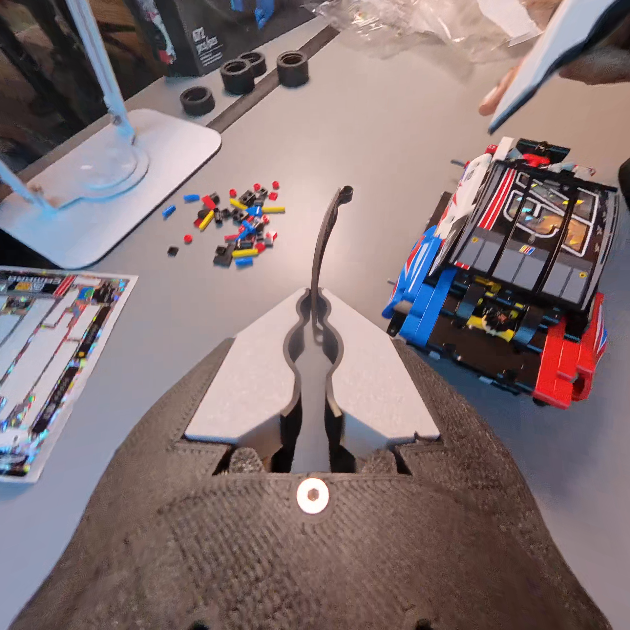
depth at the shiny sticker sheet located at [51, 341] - 218 mm
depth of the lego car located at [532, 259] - 150 mm
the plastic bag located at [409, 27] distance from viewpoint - 375 mm
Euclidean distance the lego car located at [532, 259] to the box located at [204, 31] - 494 mm
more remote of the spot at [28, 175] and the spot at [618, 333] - The spot at [28, 175]
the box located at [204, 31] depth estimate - 359 mm
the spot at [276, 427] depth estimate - 68 mm
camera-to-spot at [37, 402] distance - 196 mm
